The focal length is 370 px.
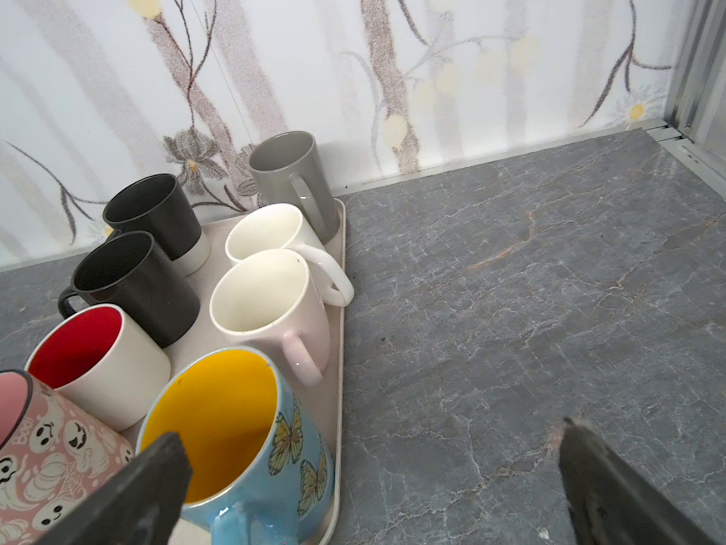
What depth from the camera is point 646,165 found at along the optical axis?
1.416 feet

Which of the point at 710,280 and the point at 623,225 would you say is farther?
the point at 623,225

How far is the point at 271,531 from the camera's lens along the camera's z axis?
0.237 meters

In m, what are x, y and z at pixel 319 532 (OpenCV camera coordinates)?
(-0.029, 0.166, 0.275)

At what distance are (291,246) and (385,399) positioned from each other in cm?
15.0

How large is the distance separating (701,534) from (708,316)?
0.331 meters

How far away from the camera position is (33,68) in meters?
0.464

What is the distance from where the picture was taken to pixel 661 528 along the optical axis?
0.066 meters

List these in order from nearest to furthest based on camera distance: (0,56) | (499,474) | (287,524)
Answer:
(287,524) < (499,474) < (0,56)

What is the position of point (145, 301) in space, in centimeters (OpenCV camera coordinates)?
(-21.6, 2.5, 38.5)

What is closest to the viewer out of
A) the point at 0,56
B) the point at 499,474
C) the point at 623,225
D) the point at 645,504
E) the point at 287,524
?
the point at 645,504

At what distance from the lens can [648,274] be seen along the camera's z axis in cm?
34.2

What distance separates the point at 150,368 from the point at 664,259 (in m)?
0.493

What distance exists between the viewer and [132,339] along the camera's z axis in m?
0.349

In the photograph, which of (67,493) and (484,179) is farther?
(484,179)

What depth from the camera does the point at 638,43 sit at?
17.99 inches

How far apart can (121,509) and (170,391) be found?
0.599ft

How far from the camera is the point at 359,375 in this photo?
0.348 metres

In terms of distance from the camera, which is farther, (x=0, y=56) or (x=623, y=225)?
(x=0, y=56)

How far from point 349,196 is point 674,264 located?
0.372m

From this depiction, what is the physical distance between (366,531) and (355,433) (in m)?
0.062

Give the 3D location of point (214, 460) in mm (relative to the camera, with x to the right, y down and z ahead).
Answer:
(-101, 119, 272)

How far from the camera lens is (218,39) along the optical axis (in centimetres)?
44.9
